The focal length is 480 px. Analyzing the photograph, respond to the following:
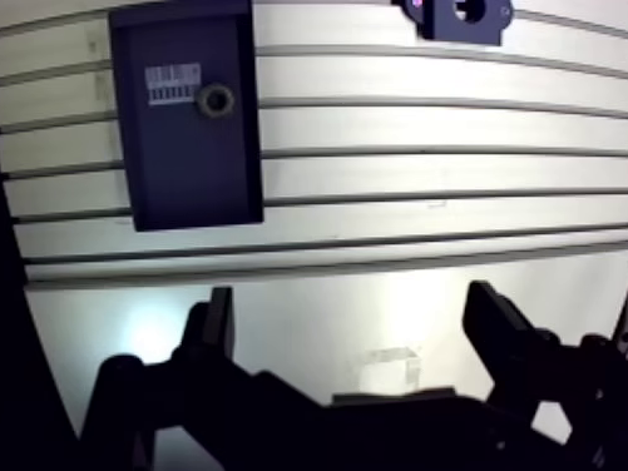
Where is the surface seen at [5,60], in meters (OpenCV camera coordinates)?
(-0.295, -0.173, 0.375)

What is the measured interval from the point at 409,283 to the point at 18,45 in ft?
1.585

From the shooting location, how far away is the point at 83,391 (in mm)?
530

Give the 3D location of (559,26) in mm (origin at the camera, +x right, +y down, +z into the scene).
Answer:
(275, -227, 444)

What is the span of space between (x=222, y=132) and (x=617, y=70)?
1.551 feet

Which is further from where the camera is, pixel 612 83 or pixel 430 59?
pixel 612 83

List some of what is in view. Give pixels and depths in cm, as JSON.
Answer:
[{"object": "white label", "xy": [172, 85], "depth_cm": 41.1}]

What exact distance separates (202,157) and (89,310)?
0.215 meters

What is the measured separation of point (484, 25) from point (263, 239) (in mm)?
311

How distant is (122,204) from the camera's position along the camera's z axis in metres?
0.457

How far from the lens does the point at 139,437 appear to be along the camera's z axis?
0.094m

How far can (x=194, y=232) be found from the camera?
0.481m

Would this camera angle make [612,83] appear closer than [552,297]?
Yes

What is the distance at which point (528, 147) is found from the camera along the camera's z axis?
50.3 centimetres

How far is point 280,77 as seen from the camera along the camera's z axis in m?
0.430

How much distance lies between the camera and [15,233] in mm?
449

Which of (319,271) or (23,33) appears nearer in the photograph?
(23,33)

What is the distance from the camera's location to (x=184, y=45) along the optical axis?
398 millimetres
